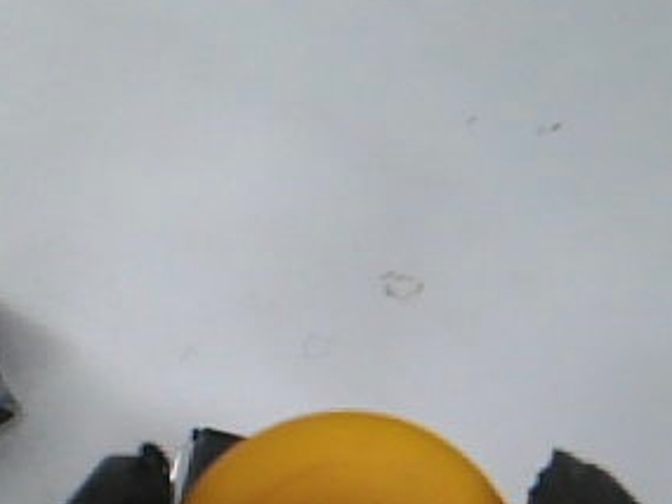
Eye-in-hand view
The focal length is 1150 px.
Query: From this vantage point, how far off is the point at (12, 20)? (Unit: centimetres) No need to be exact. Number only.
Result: 26
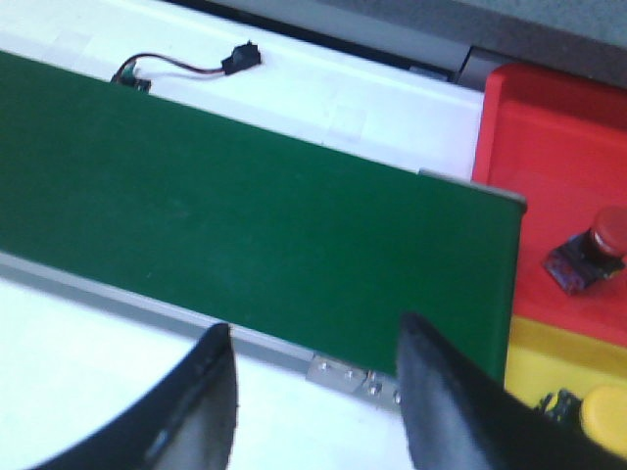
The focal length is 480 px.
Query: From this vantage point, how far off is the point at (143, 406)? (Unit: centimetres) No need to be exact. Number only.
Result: 8
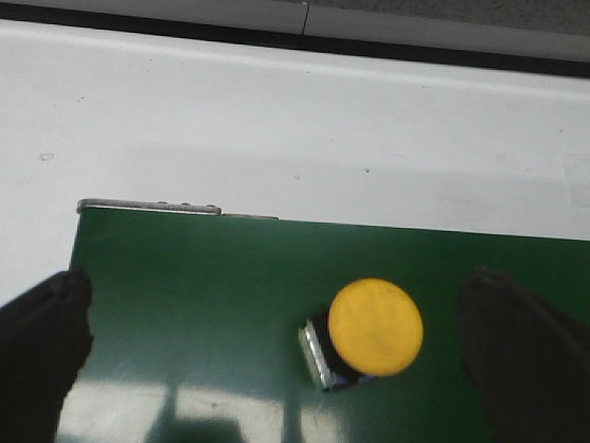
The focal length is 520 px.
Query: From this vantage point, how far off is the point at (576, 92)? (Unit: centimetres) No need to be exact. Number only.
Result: 45
